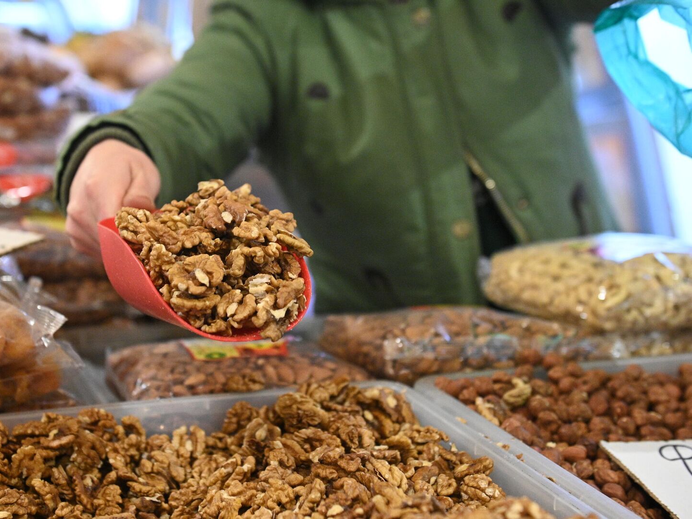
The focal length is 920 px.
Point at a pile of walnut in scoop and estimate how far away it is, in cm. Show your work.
Location: (223, 259)
Edges: (121, 209), (306, 302)
Apparent size = √((306 − 121)² + (302 − 209)²) = 207 px
Actual size ≈ 14.1 cm
Depth = focal length × actual size / apparent size = 920 × 14.1 / 207 = 62.7 cm
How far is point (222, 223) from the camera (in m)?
0.632
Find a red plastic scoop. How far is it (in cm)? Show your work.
Location: (149, 294)
Edges: (103, 260), (293, 327)
Apparent size = √((293 − 103)² + (327 − 260)²) = 201 px
Actual size ≈ 14.1 cm
Depth = focal length × actual size / apparent size = 920 × 14.1 / 201 = 64.5 cm
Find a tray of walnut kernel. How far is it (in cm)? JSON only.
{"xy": [202, 459], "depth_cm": 67.6}
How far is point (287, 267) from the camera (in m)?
0.646
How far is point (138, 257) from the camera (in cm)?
63.8
